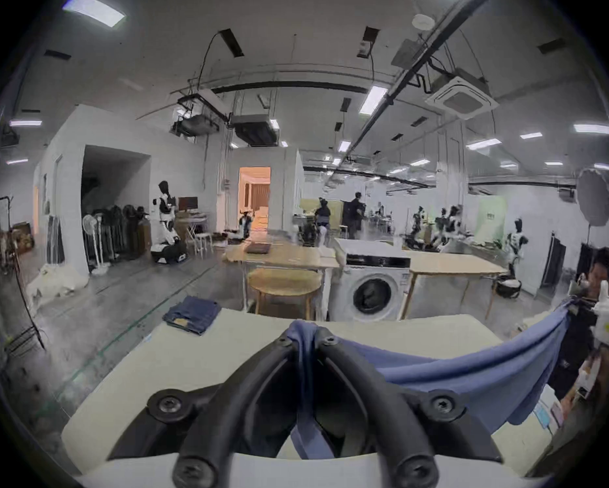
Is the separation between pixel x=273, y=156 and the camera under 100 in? No.
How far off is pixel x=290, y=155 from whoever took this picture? Approximately 581.8 cm.
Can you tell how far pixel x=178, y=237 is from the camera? Approximately 308.2 cm.
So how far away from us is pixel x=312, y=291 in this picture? Approximately 163.1 cm.
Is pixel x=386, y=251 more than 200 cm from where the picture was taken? No.
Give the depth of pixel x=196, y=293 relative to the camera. Approximately 212.9 cm.
